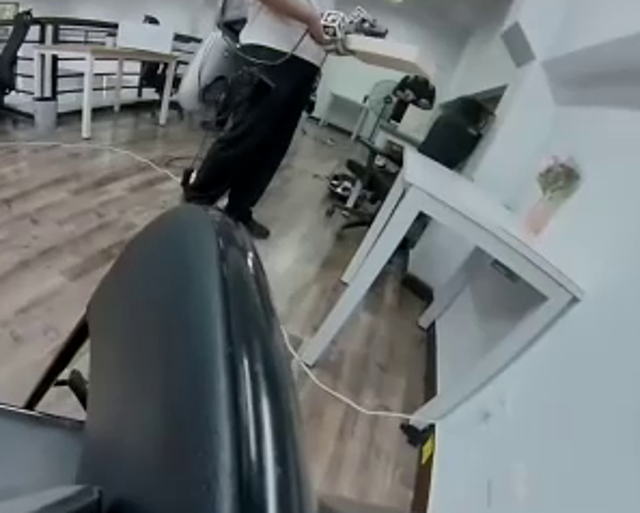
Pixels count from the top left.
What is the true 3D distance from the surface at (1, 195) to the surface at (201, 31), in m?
6.04
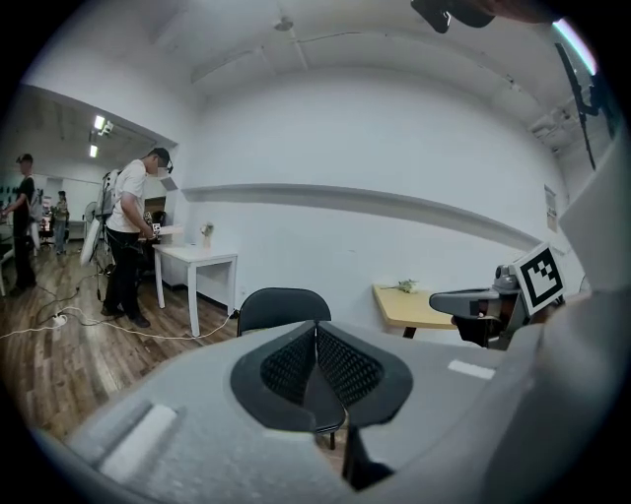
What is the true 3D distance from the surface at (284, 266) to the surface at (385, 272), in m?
0.94
